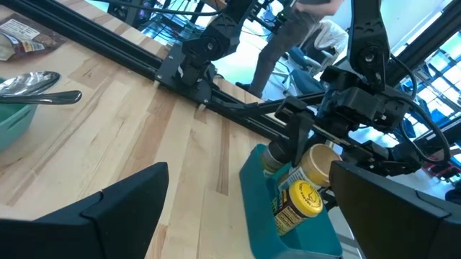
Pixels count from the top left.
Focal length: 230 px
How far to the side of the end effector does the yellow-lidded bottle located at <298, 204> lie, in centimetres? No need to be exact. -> 8 cm right, roughly.
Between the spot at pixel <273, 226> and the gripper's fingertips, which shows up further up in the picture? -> The gripper's fingertips are further up in the picture.
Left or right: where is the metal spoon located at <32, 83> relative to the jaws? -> Should be left.
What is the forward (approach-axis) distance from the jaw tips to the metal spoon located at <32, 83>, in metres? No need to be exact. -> 0.15 m forward.
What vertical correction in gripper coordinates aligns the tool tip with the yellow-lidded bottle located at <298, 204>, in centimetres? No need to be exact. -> Move 14 cm down.
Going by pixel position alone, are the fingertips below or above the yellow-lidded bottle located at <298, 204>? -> In the picture, the fingertips are above the yellow-lidded bottle located at <298, 204>.
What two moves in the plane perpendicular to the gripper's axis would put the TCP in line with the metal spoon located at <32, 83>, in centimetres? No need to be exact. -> The gripper should go 22 cm left and 2 cm up.
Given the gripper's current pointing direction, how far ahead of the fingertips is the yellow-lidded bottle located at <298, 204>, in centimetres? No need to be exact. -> Roughly 16 cm.
